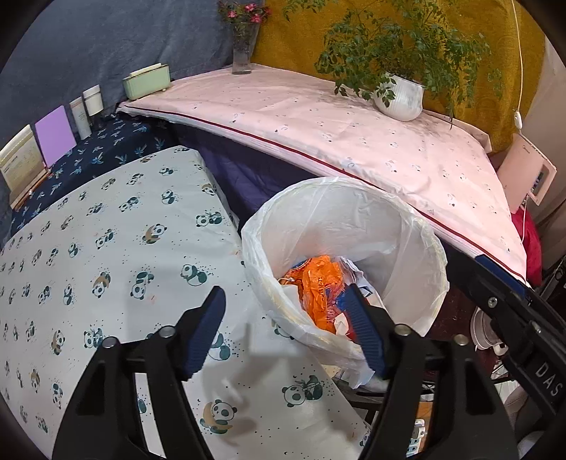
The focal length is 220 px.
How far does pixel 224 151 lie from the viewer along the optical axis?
65.8 centimetres

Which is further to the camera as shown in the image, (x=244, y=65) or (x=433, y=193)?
(x=244, y=65)

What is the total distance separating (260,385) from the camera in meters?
0.151

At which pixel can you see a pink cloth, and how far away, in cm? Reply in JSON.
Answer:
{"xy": [318, 124], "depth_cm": 42.1}

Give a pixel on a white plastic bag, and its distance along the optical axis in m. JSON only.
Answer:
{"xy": [339, 187], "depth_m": 0.317}

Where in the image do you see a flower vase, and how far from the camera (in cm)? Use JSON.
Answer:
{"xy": [242, 53], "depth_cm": 76.7}

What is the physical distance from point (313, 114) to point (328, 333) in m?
0.463

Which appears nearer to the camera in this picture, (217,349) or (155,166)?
(217,349)

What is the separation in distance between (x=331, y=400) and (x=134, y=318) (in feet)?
0.683

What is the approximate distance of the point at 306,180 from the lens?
0.983ft

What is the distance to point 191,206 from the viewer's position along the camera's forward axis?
0.932ft

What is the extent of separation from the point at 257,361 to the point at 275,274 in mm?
203

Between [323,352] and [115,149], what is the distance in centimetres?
74.5

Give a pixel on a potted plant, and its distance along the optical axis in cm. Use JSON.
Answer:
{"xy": [399, 95], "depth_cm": 46.1}

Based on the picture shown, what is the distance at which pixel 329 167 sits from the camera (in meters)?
0.331

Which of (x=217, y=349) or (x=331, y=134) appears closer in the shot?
(x=217, y=349)

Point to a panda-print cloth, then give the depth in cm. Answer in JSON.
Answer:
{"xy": [105, 247], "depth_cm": 22.6}

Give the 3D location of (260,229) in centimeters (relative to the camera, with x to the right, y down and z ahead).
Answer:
(-2.5, 0.0, 23.3)

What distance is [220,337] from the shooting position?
0.580ft

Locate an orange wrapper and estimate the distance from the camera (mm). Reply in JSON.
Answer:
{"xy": [314, 279], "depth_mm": 370}

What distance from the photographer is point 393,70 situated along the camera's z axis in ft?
1.558

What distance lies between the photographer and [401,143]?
40.8cm

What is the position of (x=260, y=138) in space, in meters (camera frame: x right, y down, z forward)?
(-0.041, -0.165, 0.369)
